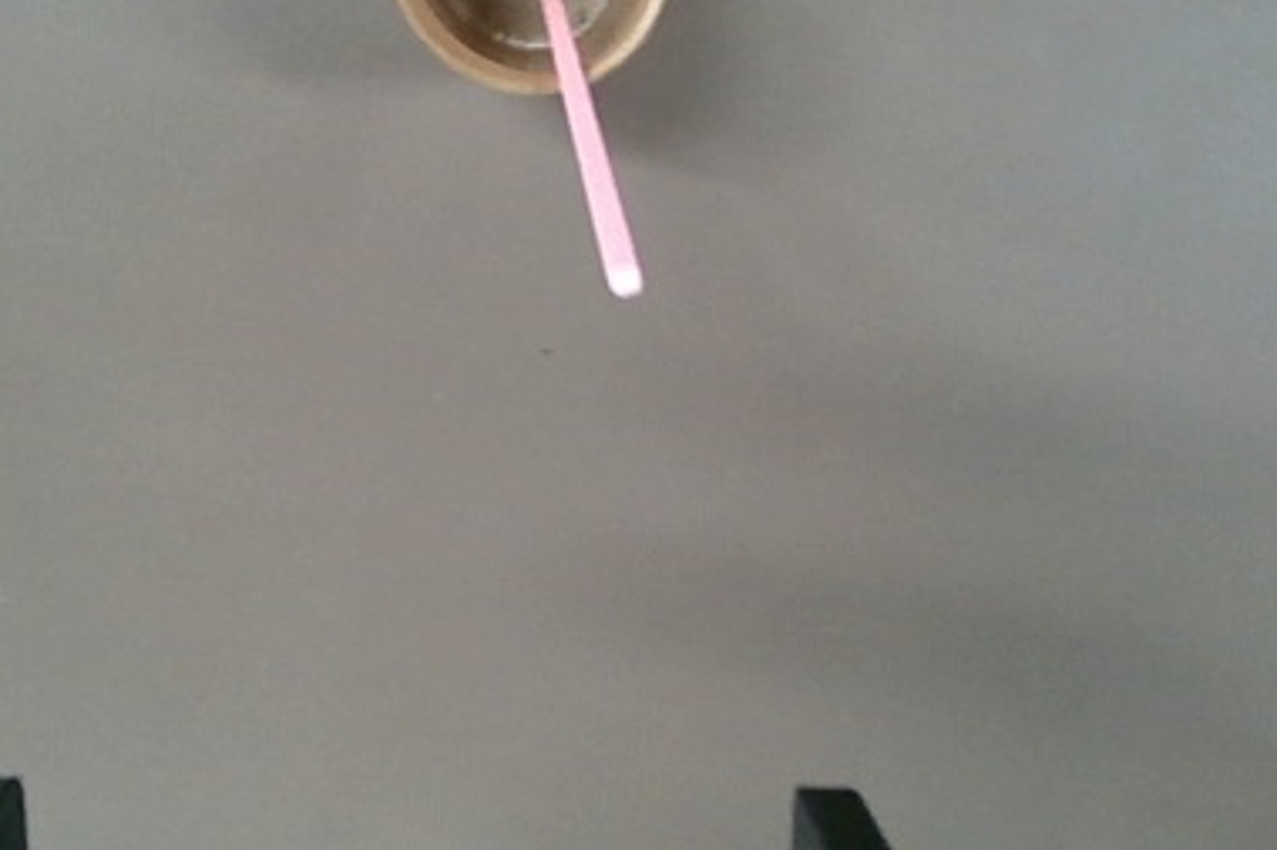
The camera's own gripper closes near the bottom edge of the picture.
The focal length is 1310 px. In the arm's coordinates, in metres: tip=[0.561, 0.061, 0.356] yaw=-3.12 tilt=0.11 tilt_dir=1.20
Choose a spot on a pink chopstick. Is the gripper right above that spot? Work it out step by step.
Pink chopstick: pixel (616, 246)
Where the gripper would land: (510, 299)
Gap right in the image ≈ 0.031 m
Gap up in the image ≈ 0.048 m
Image right, in the arm's axes = (cos(yaw), sin(yaw)) = (cos(-3.12), sin(-3.12)) = (-1.000, -0.022)
Image up, in the arm's axes = (-sin(yaw), cos(yaw)) = (0.022, -1.000)
Move = gap right × image right + gap up × image up = 0.031 × (-1.000, -0.022) + 0.048 × (0.022, -1.000) = (-0.030, -0.049) m
Target = tip + move = (0.561, 0.061) + (-0.030, -0.049) = (0.531, 0.012) m
Length of the move = √((-0.030)² + (-0.049)²) = 0.057 m
Lined up (within 0.02 m)? 0.057 ≥ 0.02, so no
